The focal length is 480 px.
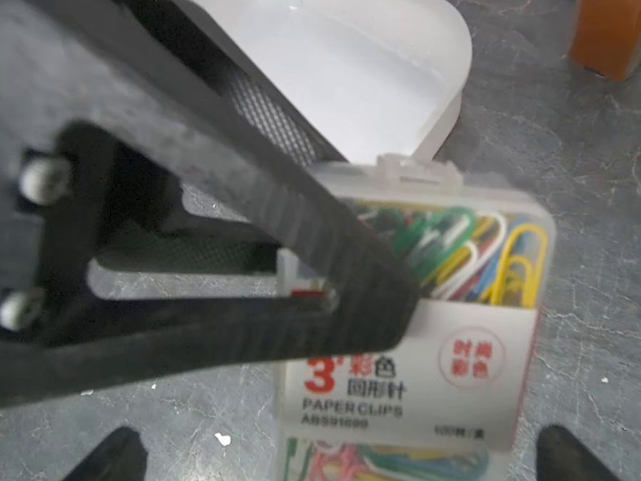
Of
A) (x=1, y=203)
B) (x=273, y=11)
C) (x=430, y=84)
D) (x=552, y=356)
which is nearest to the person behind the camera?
(x=1, y=203)

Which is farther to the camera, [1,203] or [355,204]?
[355,204]

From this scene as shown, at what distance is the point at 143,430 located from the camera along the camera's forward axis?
353mm

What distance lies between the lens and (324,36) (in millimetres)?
387

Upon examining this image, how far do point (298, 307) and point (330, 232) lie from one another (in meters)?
0.016

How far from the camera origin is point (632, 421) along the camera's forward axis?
0.259 m

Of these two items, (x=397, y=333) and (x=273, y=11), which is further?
(x=273, y=11)

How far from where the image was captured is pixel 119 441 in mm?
95

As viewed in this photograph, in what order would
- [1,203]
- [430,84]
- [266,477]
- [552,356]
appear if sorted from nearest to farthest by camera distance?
[1,203]
[552,356]
[266,477]
[430,84]

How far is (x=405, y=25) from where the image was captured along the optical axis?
0.336 metres

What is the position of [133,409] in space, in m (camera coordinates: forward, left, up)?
(0.359, 0.129, -0.106)

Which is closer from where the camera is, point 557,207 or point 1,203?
point 1,203

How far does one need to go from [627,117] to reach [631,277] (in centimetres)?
9.7

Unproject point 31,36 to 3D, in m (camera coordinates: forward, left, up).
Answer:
(0.060, 0.037, 0.024)

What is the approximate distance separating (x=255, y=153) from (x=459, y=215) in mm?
40

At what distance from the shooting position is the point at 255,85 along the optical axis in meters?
0.112

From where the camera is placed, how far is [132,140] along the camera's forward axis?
0.221ft

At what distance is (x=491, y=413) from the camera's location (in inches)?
3.97

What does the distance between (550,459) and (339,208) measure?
5.9 cm

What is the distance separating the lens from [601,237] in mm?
283

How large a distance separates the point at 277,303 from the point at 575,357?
0.243 metres

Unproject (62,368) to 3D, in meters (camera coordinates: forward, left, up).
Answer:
(0.083, 0.041, -0.018)

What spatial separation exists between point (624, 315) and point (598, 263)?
0.095 ft
